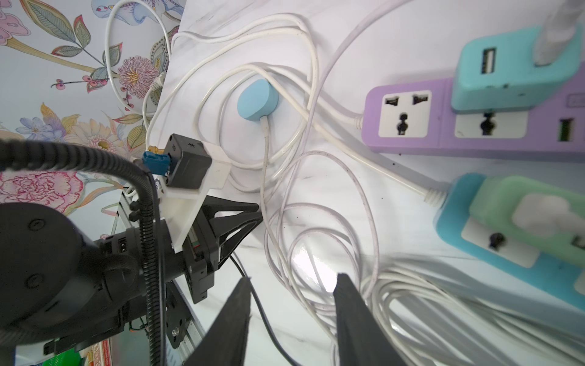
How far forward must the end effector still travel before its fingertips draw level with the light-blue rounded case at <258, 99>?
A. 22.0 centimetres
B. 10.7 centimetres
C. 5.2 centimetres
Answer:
A. 22.0 centimetres
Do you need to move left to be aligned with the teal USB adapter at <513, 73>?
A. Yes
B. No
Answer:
B. No
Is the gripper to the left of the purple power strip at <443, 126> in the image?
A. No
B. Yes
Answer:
B. Yes
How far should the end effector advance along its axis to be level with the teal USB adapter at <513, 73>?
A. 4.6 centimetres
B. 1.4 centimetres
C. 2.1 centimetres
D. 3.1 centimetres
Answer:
A. 4.6 centimetres
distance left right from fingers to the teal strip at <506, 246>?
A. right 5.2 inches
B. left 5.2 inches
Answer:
A. right 5.2 inches
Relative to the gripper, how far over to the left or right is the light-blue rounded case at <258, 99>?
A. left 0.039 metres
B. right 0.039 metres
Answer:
A. left 0.039 metres
